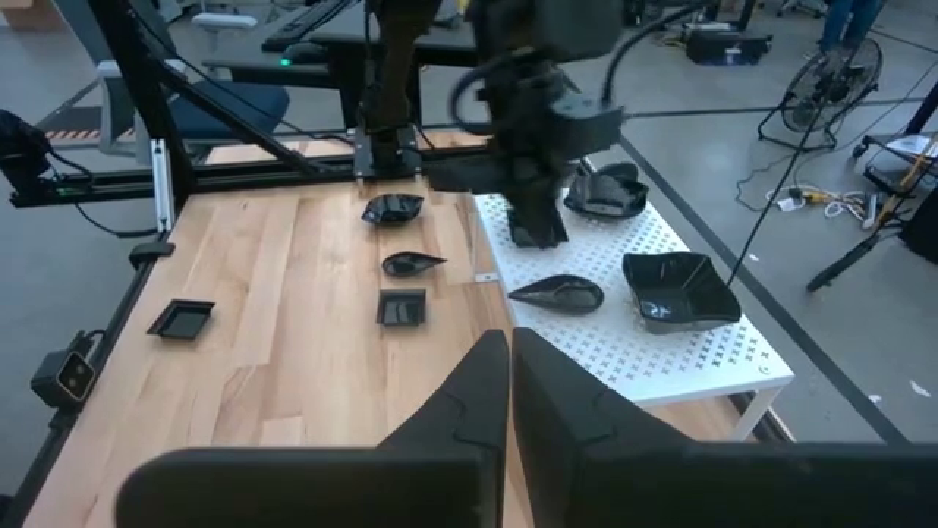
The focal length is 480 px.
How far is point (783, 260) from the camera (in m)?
2.174
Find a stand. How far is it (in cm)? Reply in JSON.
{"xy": [614, 346], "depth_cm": 42.1}
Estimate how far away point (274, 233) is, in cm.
76.4
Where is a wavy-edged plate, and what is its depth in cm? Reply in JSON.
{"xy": [679, 286], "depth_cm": 44.2}
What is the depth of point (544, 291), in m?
0.443
